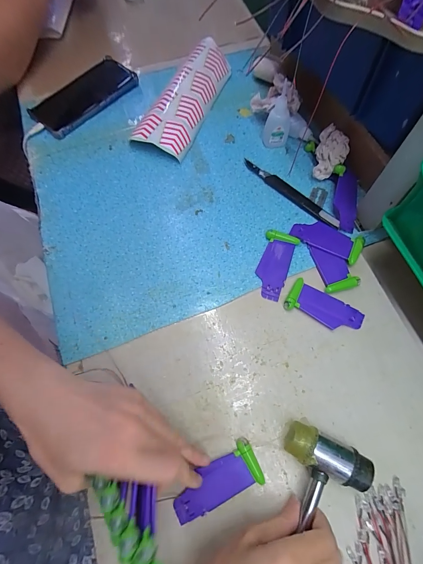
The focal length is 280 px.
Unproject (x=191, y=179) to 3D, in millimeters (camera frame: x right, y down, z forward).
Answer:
(-27, -143, 414)

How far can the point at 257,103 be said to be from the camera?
0.428m

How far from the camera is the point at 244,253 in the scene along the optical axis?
1.203 ft

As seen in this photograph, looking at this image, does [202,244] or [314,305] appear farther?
[202,244]

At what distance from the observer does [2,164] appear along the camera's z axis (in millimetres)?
578

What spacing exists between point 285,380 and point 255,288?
0.370 ft

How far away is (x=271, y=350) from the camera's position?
0.317 m

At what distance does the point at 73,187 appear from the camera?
0.419 meters

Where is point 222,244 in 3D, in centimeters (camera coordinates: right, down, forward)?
(1.6, -4.8, 37.4)

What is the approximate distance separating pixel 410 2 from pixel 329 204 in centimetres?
19.6

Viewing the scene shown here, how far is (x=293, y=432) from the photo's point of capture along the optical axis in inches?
10.29

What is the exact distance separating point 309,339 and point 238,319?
3.37 inches

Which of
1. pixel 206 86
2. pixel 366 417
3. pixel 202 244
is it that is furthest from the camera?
pixel 206 86

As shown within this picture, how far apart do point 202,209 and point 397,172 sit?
0.232 m

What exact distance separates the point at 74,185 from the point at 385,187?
1.336ft

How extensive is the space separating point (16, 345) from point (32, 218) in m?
0.318

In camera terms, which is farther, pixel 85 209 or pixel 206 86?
pixel 206 86

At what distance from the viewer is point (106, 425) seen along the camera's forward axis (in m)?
0.211

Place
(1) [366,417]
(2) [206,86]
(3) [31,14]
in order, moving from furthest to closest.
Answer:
(3) [31,14] > (2) [206,86] > (1) [366,417]

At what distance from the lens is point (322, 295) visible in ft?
1.105

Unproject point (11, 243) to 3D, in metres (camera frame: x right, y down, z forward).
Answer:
(-0.445, -0.082, 0.655)

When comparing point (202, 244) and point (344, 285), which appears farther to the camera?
point (202, 244)

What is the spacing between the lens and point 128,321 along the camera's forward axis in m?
0.336
